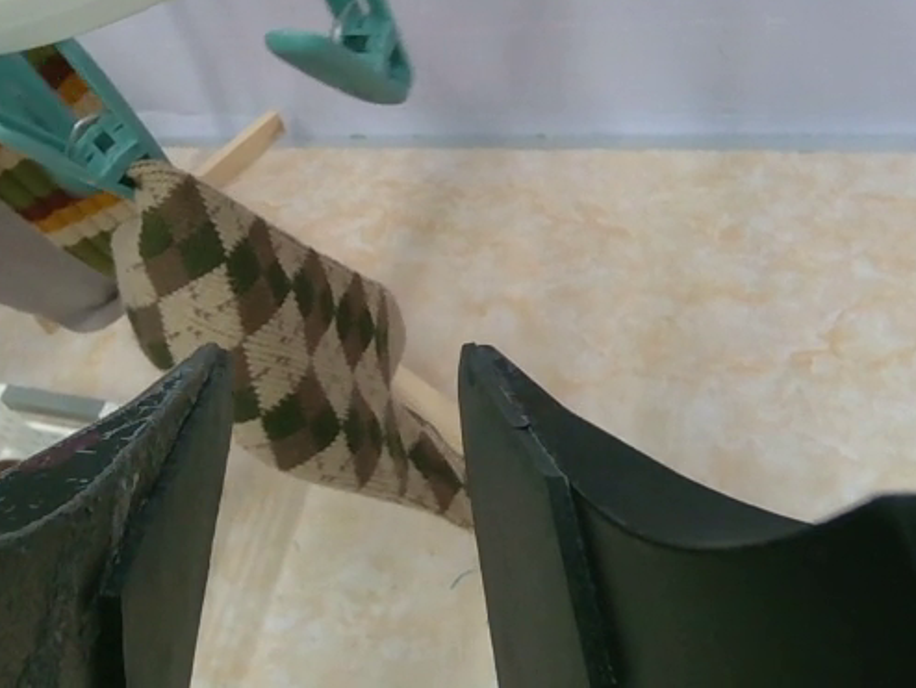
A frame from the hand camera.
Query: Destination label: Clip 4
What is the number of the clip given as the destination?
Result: Clip 4
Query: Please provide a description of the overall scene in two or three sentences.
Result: A knitted item with a diamond pattern in beige, brown and green hangs from a teal clip, with a striped knitted item and a grey item beside it. Two dark gripper jaws extend into the view from the bottom of the frame. The background consists of a mottled beige surface with a pale, lavender-tinted area above it.
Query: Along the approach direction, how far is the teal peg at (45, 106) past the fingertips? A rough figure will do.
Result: around 3 in
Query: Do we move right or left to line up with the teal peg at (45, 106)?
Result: left
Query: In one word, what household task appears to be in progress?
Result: Laundry
